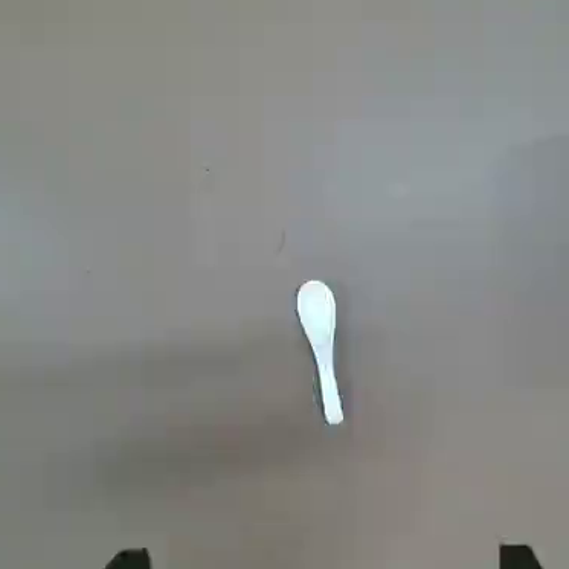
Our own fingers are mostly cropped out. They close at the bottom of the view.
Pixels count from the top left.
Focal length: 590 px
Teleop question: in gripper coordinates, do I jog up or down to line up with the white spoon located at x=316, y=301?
up

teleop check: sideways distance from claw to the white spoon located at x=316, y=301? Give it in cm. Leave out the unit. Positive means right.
-3.9

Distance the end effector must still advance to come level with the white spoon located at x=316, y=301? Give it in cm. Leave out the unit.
42.6

